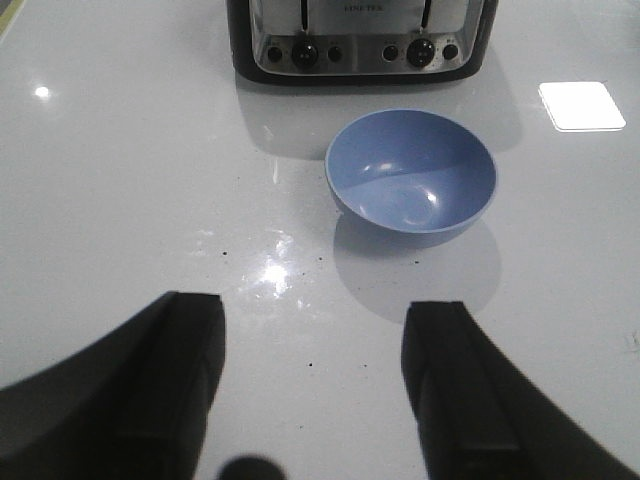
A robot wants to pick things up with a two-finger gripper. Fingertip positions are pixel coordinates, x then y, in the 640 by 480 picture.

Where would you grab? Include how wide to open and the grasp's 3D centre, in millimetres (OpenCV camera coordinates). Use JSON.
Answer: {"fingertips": [[435, 205], [510, 214]], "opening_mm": 58, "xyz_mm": [122, -6, 395]}

